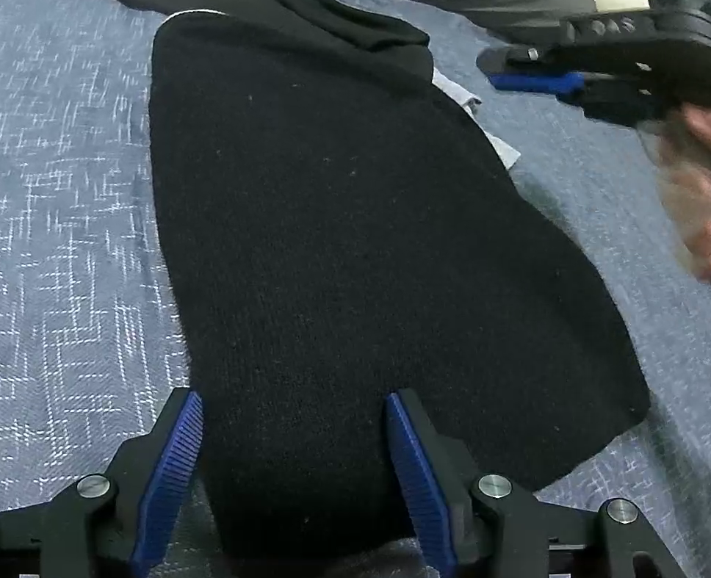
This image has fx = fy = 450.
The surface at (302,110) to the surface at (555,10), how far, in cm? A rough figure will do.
I'd say 87 cm.
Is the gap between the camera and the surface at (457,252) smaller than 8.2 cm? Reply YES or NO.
NO
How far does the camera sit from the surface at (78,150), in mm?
That's 187 mm.
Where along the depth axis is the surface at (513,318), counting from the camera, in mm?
I'd say 190 mm.
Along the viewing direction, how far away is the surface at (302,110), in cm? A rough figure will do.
Approximately 22 cm.
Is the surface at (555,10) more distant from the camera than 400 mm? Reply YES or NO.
YES
